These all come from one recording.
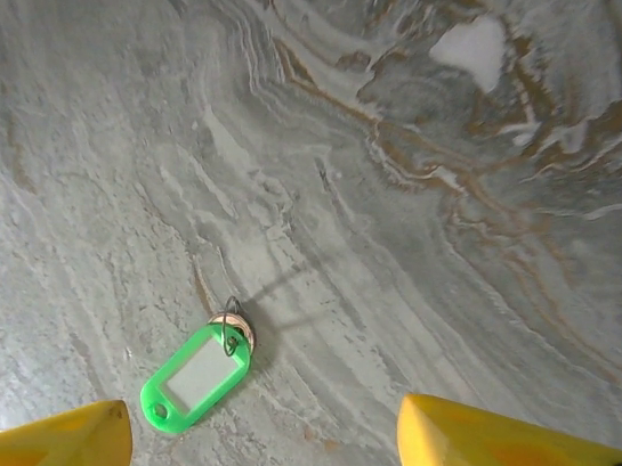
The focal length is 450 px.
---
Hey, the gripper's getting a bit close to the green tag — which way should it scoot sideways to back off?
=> Right
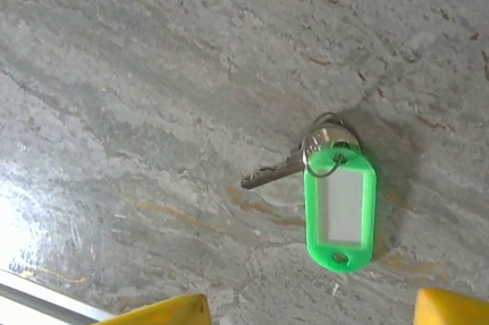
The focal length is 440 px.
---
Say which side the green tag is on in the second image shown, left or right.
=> Right
